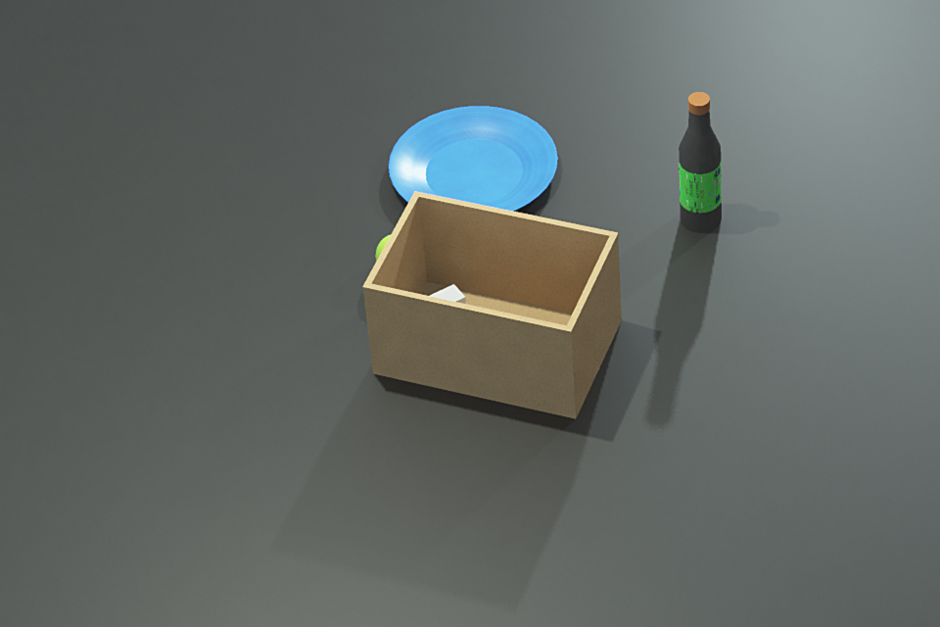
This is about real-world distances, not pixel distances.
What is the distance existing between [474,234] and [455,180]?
0.267 meters

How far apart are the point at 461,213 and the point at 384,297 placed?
19.6cm

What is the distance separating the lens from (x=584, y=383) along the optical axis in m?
4.413

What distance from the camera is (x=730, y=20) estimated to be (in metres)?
4.993

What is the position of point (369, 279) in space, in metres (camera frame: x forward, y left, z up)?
(4.386, 0.137, 0.046)

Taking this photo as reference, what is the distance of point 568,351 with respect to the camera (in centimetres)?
431.9

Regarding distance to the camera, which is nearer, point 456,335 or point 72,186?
point 456,335

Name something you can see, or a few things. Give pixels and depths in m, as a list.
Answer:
- plate (475, 158): 4.796 m

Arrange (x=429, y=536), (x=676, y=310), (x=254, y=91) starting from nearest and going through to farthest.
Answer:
1. (x=429, y=536)
2. (x=676, y=310)
3. (x=254, y=91)

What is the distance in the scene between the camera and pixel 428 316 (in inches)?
172.11

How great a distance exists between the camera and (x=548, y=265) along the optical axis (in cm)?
450.1

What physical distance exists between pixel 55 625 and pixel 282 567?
0.307 meters

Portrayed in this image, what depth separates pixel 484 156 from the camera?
4.798 metres

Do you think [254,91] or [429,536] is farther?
[254,91]

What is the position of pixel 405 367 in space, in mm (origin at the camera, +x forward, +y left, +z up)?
(4462, 89, -75)

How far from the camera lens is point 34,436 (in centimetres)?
445.0

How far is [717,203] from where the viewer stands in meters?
4.630

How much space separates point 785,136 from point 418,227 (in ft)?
2.041
